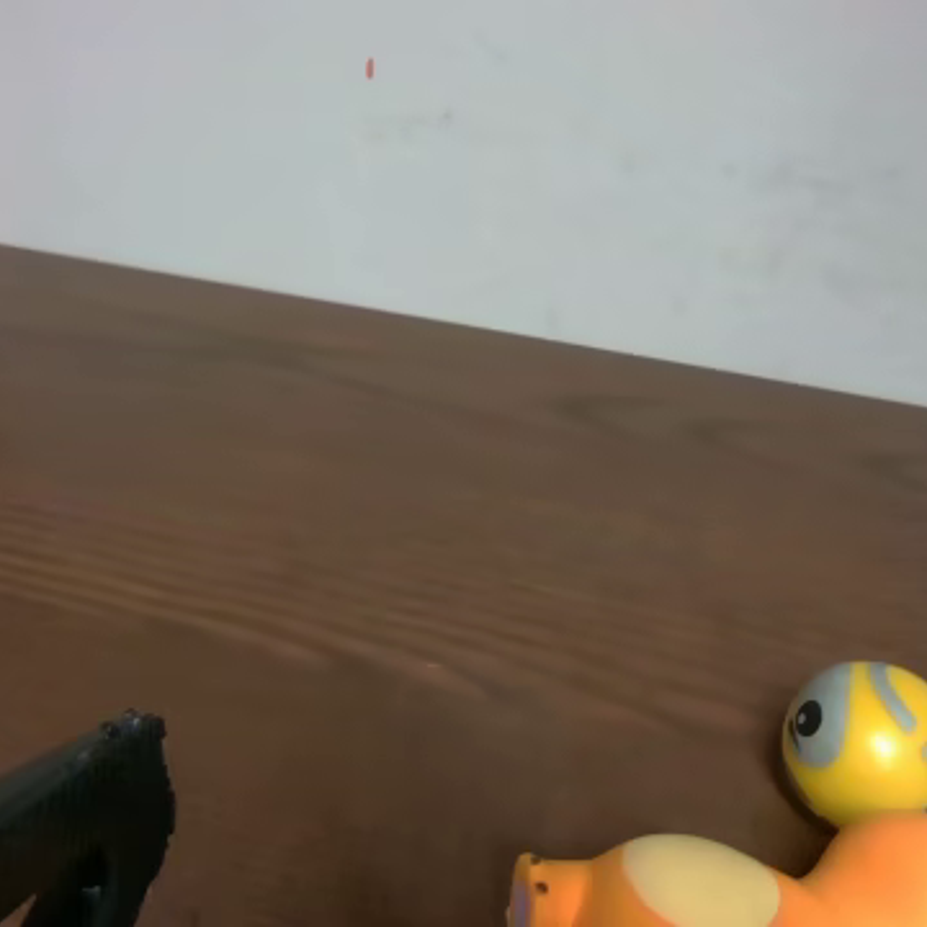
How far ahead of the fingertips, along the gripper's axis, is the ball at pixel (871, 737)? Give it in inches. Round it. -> About 5 inches
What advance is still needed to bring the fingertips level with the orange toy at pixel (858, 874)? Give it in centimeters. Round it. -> About 8 centimeters
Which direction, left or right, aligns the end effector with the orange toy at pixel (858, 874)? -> Right
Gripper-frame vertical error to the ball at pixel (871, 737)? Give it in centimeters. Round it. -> Down 12 centimeters
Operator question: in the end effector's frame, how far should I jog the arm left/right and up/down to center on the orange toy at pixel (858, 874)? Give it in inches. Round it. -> Right 3 inches and down 5 inches
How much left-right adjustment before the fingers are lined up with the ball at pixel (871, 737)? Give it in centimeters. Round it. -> Right 10 centimeters
